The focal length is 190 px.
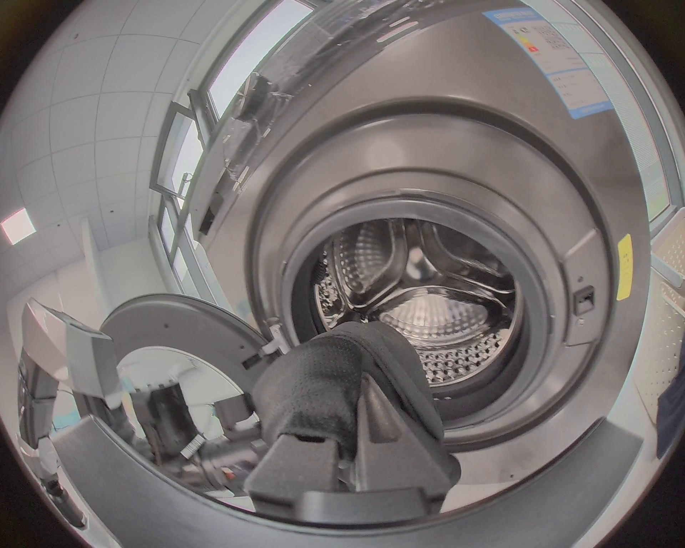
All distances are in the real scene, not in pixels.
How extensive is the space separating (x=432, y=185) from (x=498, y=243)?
63 millimetres

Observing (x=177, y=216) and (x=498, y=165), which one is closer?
(x=498, y=165)

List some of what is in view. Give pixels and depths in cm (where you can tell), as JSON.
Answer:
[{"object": "drum", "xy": [420, 300], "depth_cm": 45.6}, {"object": "cloth", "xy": [334, 388]}]

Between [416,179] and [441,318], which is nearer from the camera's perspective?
[416,179]

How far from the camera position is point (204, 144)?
1.18 m

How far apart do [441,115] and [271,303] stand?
295 millimetres

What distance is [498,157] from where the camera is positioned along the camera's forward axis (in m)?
0.09

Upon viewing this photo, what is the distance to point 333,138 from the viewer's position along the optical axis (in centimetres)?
14.0

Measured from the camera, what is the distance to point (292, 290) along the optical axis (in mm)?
233

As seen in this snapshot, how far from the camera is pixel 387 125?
0.12m

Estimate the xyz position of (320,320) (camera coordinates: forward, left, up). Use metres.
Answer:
(0.327, 0.041, -0.085)

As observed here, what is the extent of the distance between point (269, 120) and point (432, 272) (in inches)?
16.32

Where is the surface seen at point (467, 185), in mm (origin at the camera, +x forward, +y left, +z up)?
(110, -89, 63)

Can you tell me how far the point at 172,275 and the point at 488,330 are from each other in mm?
4259

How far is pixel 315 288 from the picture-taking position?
297mm

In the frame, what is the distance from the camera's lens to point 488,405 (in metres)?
0.15

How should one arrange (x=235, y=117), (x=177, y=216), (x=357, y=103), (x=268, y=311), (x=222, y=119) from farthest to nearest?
(x=177, y=216) → (x=222, y=119) → (x=268, y=311) → (x=235, y=117) → (x=357, y=103)

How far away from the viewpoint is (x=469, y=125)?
90 mm
